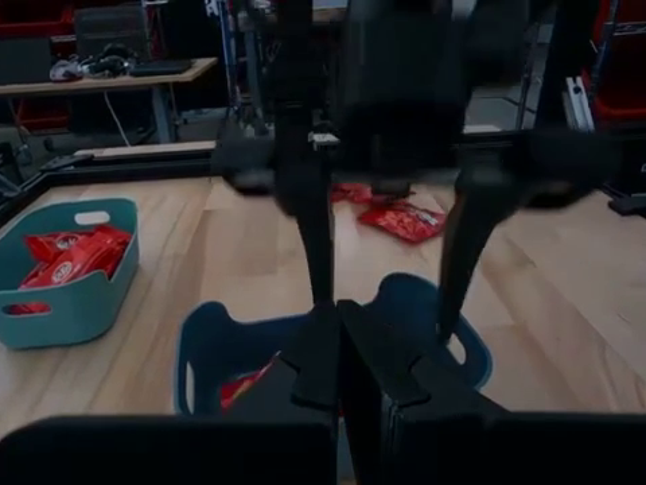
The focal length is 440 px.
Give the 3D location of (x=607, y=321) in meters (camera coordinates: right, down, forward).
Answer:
(0.209, 0.058, 0.335)

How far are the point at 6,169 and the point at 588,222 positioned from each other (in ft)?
8.165

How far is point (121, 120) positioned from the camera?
2.576 meters

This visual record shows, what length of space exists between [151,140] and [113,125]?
0.241m

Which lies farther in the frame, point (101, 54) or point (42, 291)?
point (101, 54)

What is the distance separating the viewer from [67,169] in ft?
2.054

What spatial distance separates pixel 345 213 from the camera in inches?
19.83

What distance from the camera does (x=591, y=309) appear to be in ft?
1.136

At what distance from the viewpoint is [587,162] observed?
0.193 m

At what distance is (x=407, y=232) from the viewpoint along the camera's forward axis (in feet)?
1.473

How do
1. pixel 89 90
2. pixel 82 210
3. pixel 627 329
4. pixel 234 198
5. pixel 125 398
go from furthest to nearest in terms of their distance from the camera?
pixel 89 90, pixel 234 198, pixel 82 210, pixel 627 329, pixel 125 398

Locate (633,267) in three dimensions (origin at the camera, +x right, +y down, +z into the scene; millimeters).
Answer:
(268, 22, 396)

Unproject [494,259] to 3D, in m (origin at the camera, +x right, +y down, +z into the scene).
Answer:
(0.157, 0.016, 0.413)

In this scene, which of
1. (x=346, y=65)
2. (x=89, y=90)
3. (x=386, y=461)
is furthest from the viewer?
(x=89, y=90)

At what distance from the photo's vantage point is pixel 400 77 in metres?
0.161

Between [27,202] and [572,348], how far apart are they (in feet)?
2.053

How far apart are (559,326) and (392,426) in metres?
0.314

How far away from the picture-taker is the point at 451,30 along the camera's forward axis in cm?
15.8

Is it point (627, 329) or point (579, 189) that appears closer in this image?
point (579, 189)

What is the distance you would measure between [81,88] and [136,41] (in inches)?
28.97

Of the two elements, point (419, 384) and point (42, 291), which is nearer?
point (419, 384)

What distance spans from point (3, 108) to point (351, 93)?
407.8 cm

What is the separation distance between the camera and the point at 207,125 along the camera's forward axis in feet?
11.278
